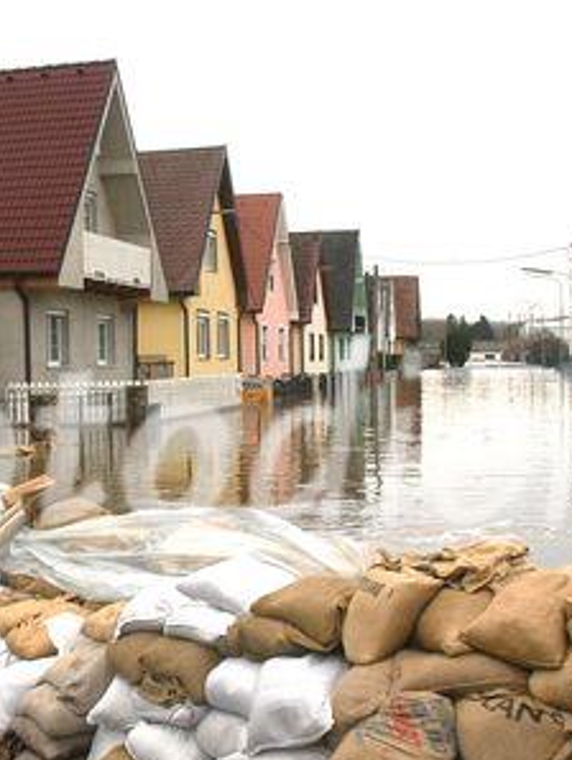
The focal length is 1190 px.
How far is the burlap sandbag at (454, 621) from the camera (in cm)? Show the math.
Opposite edges: (463, 589), (437, 653)
Real size: about 24.2 cm
Apparent size = sqrt((463 - 437)^2 + (653 - 589)^2) = 69 px
Distance = focal length * real size / apparent size = 1190 * 24.2 / 69 = 417.4 cm
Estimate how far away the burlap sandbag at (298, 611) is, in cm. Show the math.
Opposite edges: (249, 612), (345, 612)
Real size: about 35.4 cm
Apparent size = 345 - 249 = 96 px
Distance = focal length * real size / apparent size = 1190 * 35.4 / 96 = 438.8 cm
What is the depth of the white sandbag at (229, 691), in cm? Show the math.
Opposite edges: (239, 657), (224, 712)
Real size: about 20.9 cm
Apparent size = sqrt((239 - 224)^2 + (712 - 657)^2) = 57 px
Distance = focal length * real size / apparent size = 1190 * 20.9 / 57 = 436.3 cm
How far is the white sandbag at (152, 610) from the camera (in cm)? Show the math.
Opposite edges: (165, 579), (122, 634)
Real size: about 28.9 cm
Apparent size = sqrt((165 - 122)^2 + (634 - 579)^2) = 70 px
Distance = focal length * real size / apparent size = 1190 * 28.9 / 70 = 491.3 cm
